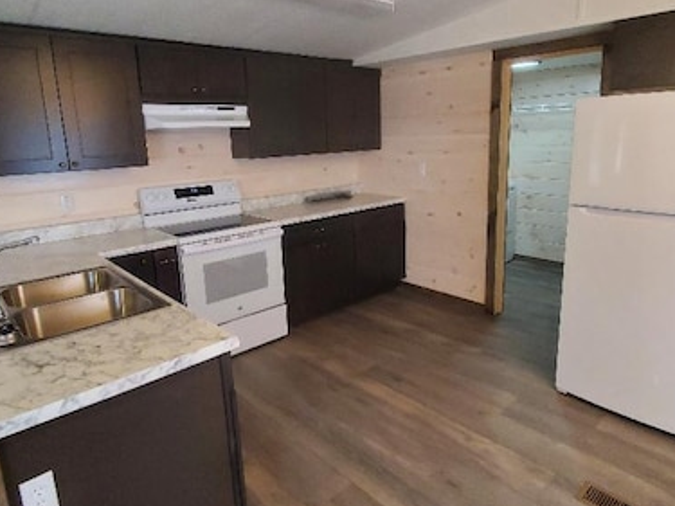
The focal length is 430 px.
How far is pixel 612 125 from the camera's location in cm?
213

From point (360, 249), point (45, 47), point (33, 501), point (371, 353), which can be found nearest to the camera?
point (33, 501)

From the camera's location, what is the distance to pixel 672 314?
213 cm

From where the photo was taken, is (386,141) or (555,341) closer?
(555,341)

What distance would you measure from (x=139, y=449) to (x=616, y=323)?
232 centimetres

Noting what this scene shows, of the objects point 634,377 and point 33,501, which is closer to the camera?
point 33,501

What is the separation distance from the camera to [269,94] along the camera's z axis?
339cm

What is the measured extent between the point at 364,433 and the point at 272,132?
7.63 ft

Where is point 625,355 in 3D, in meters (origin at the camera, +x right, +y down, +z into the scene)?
(1.55, 0.53, 2.33)

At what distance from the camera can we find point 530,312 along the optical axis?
3789 mm

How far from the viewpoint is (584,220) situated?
7.63 ft

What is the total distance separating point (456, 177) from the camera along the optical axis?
3823mm

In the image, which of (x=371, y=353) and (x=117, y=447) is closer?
(x=117, y=447)

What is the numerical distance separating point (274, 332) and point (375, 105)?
2367 millimetres

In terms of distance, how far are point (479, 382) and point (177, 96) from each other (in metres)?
2.77

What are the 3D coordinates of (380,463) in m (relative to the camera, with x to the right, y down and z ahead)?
(0.22, 1.02, 2.23)

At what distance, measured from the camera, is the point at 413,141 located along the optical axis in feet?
13.3

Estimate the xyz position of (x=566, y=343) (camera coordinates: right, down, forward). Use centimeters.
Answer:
(135, 51, 255)

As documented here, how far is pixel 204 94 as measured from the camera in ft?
9.97

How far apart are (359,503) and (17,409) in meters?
1.44

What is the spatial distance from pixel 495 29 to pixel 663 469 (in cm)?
277

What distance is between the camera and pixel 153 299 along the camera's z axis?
5.90 feet

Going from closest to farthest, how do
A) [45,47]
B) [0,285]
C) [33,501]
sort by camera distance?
[33,501] → [0,285] → [45,47]
